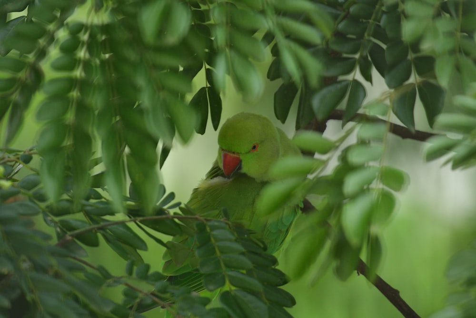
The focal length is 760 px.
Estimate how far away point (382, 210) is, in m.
0.384
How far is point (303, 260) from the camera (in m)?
0.390
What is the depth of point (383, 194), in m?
0.387
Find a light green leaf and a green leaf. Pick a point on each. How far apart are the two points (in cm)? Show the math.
Light green leaf: pixel (357, 218), depth ~ 37.7 cm
Green leaf: pixel (294, 167), depth ~ 39.8 cm
Offset in the image plane ~ 3.9 cm
Depth offset = 39.8 - 37.7 = 2.1 cm
Distance = sqrt(offset in the image plane**2 + depth offset**2) = sqrt(3.9**2 + 2.1**2) = 4.4 cm
